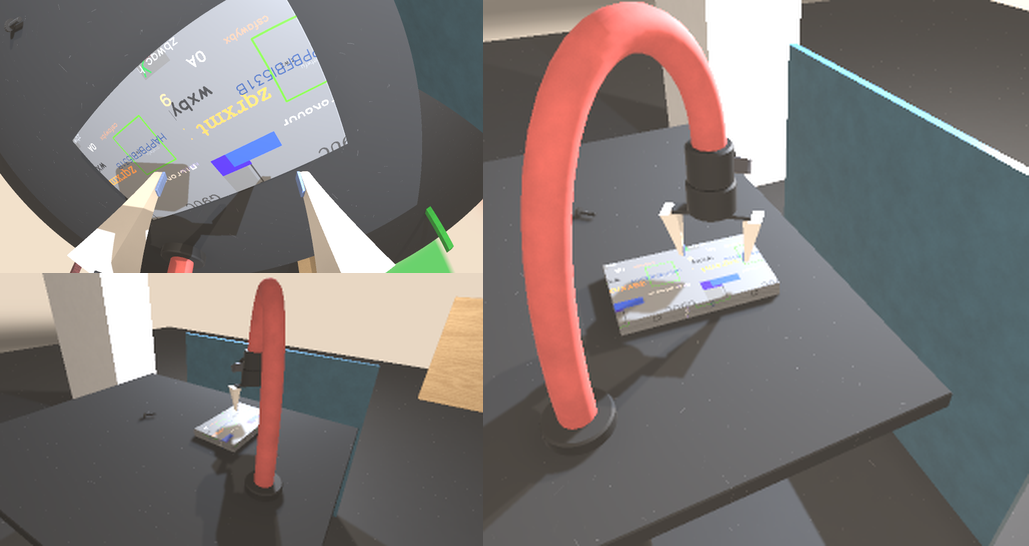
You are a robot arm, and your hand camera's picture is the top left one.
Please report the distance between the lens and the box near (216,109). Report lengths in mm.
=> Roughly 145 mm from the viewpoint.
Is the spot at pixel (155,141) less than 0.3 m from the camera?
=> Yes
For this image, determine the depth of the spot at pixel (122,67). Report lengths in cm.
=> Close to 15.1 cm.
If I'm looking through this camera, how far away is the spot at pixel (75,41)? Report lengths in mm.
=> 133 mm.
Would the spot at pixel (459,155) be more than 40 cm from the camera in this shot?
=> Yes
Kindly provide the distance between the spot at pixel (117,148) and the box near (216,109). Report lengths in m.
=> 0.113 m or so.
